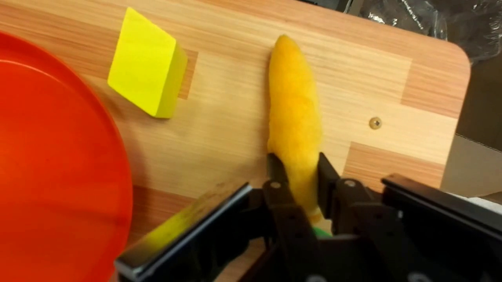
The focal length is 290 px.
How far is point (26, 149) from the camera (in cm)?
17.4
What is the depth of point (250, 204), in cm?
12.3
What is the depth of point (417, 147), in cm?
18.6
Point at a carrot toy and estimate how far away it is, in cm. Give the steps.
Position in the image: (294, 98)
Edge pixels: (268, 129), (322, 129)
Span in the image = 322 - 268 = 54 px
Physical span ≈ 3.0 cm
Distance = focal length × physical span / span in the image = 290 × 3.0 / 54 = 16.1 cm
